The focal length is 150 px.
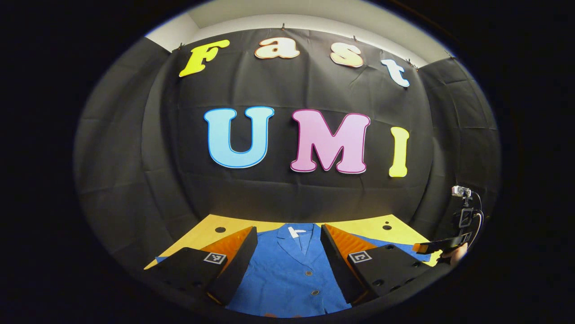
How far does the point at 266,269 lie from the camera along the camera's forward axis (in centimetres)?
36.1

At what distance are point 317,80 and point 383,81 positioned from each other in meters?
0.383

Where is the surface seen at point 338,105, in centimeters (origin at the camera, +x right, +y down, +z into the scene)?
(23.1, -31.0, 57.0)

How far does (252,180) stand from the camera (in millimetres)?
652

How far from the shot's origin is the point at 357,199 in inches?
26.18

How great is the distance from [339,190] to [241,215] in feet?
1.748

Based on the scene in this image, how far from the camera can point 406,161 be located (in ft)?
2.002

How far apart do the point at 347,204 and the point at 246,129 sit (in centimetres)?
64.1

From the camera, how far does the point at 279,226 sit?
2.209 ft

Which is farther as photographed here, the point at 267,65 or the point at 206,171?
the point at 206,171

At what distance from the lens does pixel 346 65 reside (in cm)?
51.5

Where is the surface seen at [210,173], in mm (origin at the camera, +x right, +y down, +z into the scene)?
(-382, 40, 649)

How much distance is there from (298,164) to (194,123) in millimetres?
571

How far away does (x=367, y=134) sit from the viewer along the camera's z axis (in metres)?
0.589

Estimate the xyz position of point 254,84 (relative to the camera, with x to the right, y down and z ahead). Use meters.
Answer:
(-0.150, -0.426, 0.551)

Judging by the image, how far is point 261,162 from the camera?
0.632 meters

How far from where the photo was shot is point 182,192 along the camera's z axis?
0.683 metres

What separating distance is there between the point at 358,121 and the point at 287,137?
343 millimetres

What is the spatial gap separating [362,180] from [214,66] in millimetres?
1042
